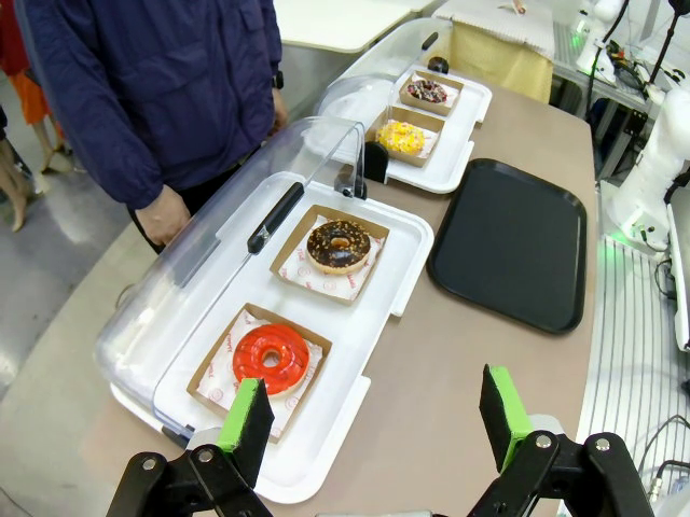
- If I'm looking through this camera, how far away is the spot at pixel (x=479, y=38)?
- Approx. 113.3 centimeters
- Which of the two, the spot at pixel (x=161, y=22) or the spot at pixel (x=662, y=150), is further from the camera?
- The spot at pixel (x=662, y=150)
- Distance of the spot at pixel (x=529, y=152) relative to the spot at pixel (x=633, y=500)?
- Approx. 85.5 centimeters
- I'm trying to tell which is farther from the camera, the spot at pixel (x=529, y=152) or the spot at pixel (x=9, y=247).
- The spot at pixel (x=9, y=247)
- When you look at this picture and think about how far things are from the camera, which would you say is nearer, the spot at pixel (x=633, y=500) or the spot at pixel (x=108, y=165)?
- The spot at pixel (x=633, y=500)
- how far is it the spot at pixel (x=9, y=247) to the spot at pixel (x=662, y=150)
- Approx. 285.8 centimeters
